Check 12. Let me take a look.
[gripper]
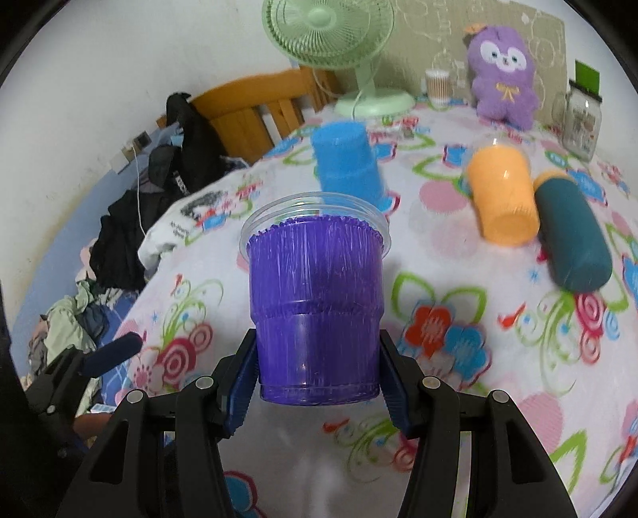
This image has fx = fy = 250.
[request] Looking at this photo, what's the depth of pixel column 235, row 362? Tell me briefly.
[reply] Around 0.088 metres.
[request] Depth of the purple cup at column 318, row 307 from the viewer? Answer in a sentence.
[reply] The depth is 0.087 metres.
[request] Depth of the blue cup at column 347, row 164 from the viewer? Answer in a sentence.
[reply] It's about 0.202 metres away.
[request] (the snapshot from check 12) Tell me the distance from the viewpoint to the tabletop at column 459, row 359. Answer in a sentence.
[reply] The tabletop at column 459, row 359 sits about 0.138 metres away.
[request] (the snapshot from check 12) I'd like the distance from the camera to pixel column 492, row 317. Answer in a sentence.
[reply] The camera is 0.144 metres from pixel column 492, row 317.
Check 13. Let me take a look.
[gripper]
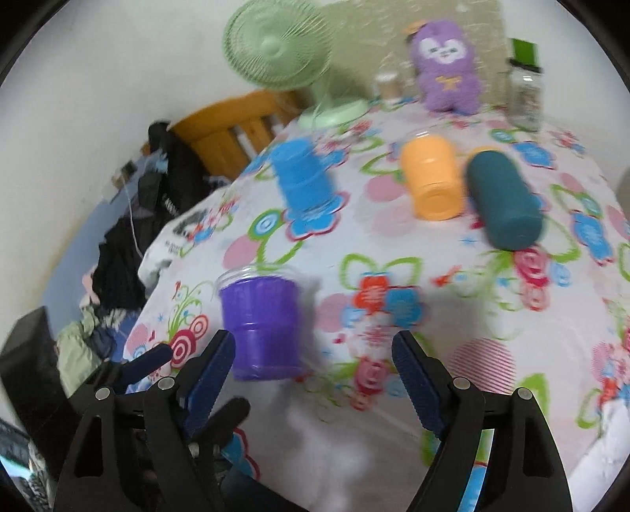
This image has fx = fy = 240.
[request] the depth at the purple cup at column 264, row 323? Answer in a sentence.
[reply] The purple cup at column 264, row 323 sits about 0.165 metres away.
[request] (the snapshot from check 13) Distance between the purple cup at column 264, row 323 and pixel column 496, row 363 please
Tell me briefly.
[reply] About 0.178 metres, straight-line.
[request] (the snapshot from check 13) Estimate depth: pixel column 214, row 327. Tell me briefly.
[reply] Roughly 0.247 metres.
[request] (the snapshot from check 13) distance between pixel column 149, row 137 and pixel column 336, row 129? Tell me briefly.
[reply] roughly 0.895 metres
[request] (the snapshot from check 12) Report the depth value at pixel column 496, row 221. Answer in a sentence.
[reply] It's roughly 0.152 metres from the lens.
